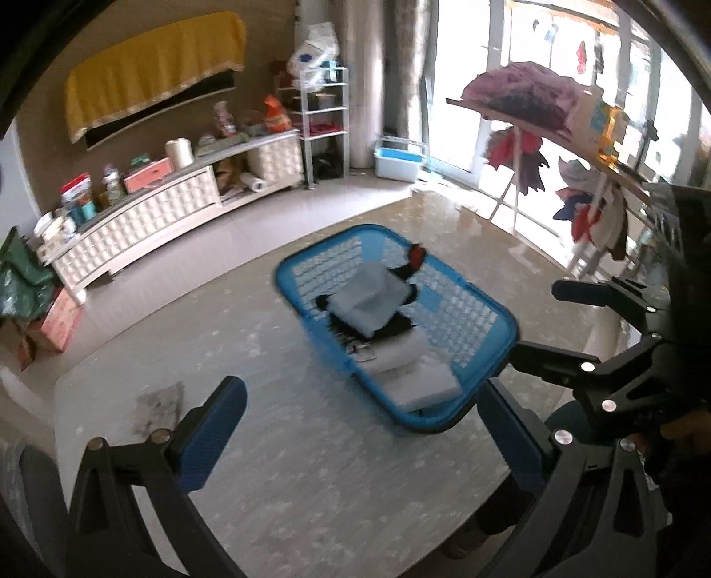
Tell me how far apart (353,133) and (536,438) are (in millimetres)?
1995

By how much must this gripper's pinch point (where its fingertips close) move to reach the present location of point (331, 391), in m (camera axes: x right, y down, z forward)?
(-0.037, 0.090, 0.218)

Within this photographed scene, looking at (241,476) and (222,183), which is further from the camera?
(222,183)

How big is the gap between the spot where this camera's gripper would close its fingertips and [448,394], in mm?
193

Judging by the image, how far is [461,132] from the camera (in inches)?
63.68

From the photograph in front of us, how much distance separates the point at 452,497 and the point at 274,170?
69.34 inches

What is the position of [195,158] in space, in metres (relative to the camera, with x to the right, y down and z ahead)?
(-0.907, -0.777, 1.158)

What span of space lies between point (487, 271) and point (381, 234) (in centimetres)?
26.7

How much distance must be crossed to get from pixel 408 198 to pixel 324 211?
34.74 inches

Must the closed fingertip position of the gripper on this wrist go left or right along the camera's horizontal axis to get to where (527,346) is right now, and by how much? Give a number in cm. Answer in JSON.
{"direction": "right", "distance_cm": 8.8}

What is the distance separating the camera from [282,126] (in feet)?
4.358

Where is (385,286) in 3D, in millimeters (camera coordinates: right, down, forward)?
(29, -14, 311)

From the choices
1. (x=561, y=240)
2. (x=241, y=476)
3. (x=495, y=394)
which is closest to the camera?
(x=495, y=394)

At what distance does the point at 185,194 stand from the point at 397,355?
1496 mm

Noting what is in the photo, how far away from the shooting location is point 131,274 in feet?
3.750

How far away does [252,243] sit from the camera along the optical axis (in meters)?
1.299

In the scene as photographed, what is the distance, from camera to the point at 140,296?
1.046 metres

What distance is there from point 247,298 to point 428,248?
1.219 feet

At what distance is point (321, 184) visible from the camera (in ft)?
5.698

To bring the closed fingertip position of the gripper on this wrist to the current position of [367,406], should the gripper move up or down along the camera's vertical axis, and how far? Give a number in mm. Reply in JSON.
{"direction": "down", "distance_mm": 104}

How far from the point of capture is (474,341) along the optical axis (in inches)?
12.30

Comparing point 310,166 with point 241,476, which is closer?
point 241,476

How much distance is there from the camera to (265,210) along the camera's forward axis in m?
1.508

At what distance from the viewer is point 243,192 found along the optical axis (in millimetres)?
1496

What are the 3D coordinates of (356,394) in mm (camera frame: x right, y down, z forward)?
(-4, 127, 345)

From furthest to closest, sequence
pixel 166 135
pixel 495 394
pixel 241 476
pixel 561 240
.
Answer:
pixel 561 240 → pixel 166 135 → pixel 241 476 → pixel 495 394
